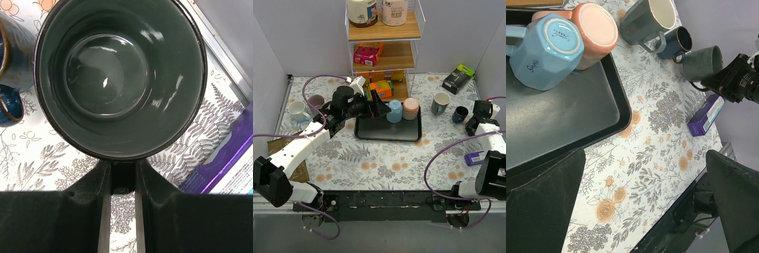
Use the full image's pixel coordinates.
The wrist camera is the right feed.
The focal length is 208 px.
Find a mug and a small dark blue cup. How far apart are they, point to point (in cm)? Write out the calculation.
Mug: at (704, 62), depth ≈ 52.4 cm
Small dark blue cup: at (677, 41), depth ≈ 49.6 cm
Offset across the image ≈ 8.4 cm
Depth offset = 52.4 - 49.6 = 2.8 cm
Distance = √(offset across the image² + depth offset²) = √(8.4² + 2.8²) = 8.9 cm
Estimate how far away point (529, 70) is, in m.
0.288
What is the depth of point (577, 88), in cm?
38.7
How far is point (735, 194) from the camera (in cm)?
10.0
